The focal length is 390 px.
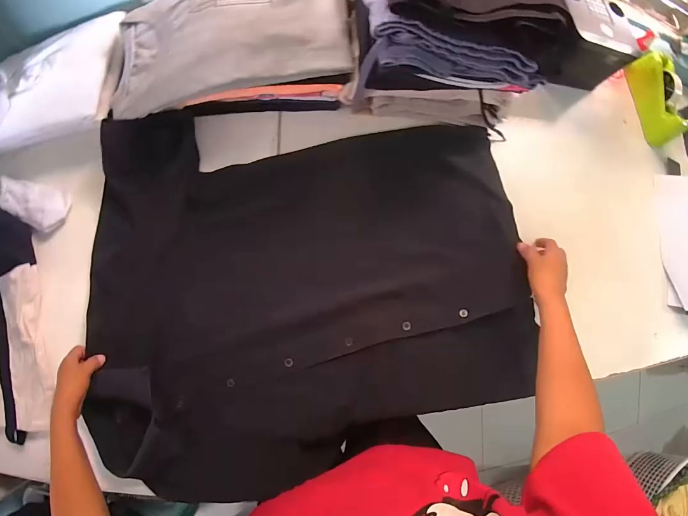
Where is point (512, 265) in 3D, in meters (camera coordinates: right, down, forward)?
(0.254, 0.008, 0.551)

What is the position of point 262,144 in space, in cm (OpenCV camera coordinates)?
(-12.3, -16.7, 54.9)

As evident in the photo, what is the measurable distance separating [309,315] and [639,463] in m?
1.575

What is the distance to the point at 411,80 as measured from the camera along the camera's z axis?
46.2 centimetres

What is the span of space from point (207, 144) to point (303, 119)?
14.9cm

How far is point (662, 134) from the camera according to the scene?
568mm

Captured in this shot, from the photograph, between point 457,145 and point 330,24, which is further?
point 457,145

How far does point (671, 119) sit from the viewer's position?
55.1cm

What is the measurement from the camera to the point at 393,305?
1.765 feet

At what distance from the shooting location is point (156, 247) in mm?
496

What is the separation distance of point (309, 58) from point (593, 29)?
447 millimetres

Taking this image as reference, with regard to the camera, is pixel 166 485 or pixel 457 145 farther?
pixel 457 145

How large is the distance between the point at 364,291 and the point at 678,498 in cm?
146.8

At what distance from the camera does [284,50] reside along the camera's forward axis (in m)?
0.436

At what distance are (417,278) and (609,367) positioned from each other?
15.63 inches

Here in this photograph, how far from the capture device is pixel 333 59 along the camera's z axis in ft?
1.518

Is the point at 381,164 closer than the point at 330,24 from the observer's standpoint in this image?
No

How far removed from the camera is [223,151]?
21.27 inches

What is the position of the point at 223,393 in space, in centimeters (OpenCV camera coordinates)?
(-16.8, 17.6, 48.5)

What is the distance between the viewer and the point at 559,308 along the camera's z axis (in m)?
0.417

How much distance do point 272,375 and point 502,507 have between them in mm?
348
